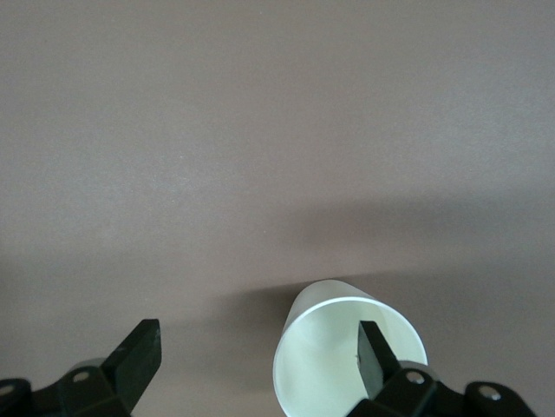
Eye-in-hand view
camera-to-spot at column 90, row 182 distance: 25 cm
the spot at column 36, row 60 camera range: 24 cm
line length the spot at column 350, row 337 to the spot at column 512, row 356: 12 cm
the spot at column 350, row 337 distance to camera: 25 cm
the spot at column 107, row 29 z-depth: 24 cm
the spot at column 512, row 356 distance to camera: 25 cm
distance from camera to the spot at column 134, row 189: 25 cm
